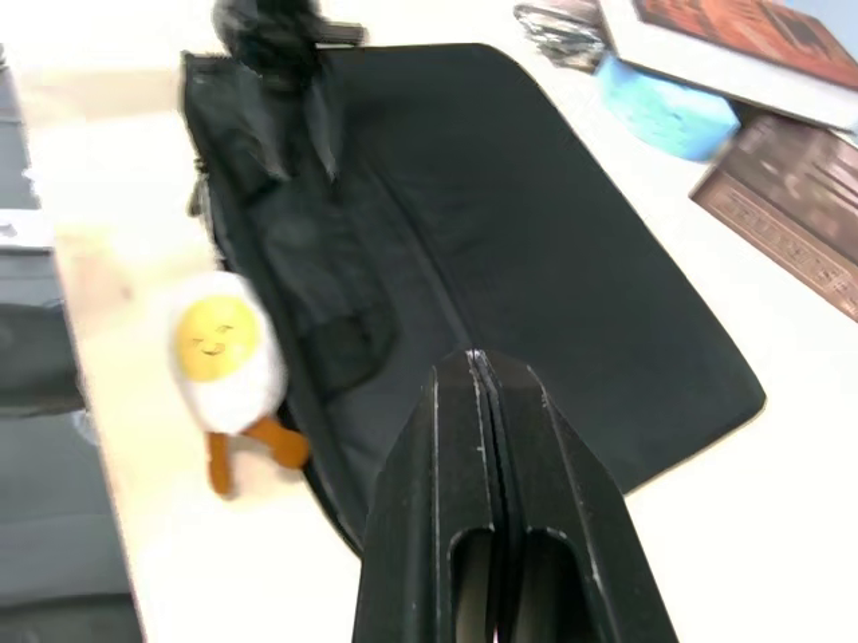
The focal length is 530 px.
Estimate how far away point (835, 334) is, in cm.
41.1
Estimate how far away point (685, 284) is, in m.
0.360
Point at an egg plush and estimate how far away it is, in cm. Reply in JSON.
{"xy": [231, 371], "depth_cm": 24.8}
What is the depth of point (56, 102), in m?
0.344
